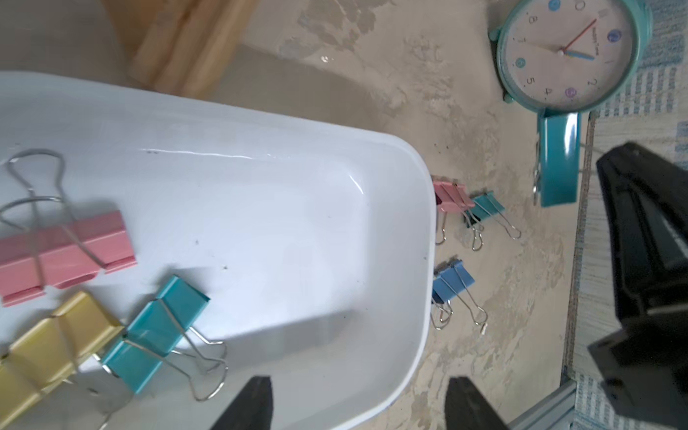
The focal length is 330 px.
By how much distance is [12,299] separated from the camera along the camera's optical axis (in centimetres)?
14.8

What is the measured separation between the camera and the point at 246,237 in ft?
0.691

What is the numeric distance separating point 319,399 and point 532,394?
43.3 cm

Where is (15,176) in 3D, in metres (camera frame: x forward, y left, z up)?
(0.151, 0.142, 0.016)

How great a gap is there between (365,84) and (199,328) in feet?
0.639

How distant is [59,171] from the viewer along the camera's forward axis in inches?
6.24

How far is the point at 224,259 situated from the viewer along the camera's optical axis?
0.671 feet

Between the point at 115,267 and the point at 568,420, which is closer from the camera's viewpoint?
the point at 115,267

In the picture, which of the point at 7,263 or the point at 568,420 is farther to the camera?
the point at 568,420

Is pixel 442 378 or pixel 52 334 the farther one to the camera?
pixel 442 378

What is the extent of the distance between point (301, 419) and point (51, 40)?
21.7 centimetres

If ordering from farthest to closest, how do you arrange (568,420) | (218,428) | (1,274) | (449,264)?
(568,420) > (449,264) > (1,274) > (218,428)

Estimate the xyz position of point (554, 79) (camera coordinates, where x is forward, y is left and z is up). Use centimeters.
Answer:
(31.9, -21.3, 12.9)

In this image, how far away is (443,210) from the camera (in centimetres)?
31.2

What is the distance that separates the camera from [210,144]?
0.189 m

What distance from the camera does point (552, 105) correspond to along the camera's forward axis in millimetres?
334

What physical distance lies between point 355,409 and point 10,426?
16.2cm

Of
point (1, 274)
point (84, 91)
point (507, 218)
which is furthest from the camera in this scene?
point (507, 218)

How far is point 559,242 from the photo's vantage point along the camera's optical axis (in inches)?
19.34

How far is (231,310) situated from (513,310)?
371 millimetres

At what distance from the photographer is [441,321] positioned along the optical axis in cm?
34.3

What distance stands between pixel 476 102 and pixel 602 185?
0.200m

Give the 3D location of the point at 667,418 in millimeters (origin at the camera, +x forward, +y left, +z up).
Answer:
(133, -136, -80)
